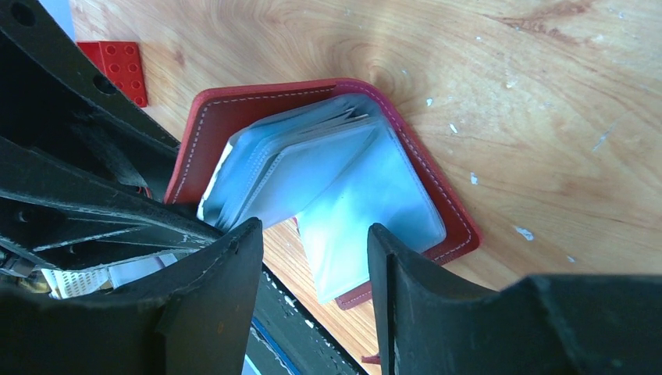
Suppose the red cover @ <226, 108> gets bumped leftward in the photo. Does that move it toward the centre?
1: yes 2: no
2
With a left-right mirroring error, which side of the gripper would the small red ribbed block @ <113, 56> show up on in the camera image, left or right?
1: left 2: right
2
